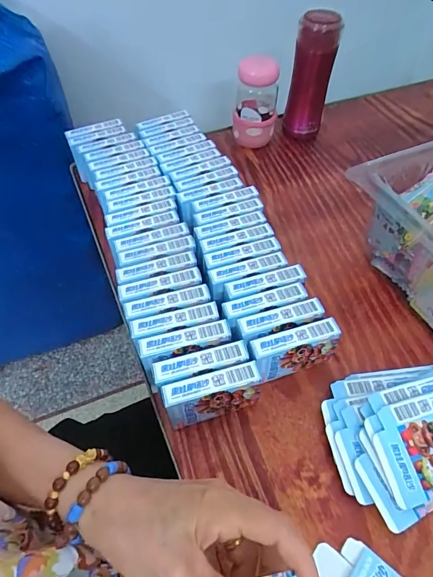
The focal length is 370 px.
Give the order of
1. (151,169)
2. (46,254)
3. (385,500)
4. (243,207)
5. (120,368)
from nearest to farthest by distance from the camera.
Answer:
1. (385,500)
2. (243,207)
3. (151,169)
4. (46,254)
5. (120,368)

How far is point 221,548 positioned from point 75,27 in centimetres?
92.0

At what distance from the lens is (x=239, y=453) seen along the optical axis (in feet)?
1.195

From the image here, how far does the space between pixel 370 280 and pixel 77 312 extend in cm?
88.7

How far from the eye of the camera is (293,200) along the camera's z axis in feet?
1.964

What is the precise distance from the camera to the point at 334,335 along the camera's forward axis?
14.43 inches

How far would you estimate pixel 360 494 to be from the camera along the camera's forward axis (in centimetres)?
33.1

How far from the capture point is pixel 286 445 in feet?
1.196

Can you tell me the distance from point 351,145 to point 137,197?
0.445m

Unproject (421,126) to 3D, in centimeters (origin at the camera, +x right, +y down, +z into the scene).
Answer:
(39.9, -31.6, 71.7)

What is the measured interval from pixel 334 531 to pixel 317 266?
310mm

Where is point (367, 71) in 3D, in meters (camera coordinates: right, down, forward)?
(0.349, -0.502, 0.853)

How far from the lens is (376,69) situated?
2.790 ft

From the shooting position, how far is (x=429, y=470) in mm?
334

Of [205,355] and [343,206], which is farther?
[343,206]

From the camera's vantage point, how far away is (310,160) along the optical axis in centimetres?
64.8

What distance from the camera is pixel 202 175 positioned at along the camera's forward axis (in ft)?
1.721

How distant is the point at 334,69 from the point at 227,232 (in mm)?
613

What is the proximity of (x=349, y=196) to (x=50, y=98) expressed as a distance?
0.530m

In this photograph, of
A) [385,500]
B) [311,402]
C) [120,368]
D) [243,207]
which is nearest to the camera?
[385,500]

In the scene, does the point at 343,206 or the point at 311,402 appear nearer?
the point at 311,402

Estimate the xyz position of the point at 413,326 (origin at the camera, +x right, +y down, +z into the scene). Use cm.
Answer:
(23.9, 4.7, 44.6)
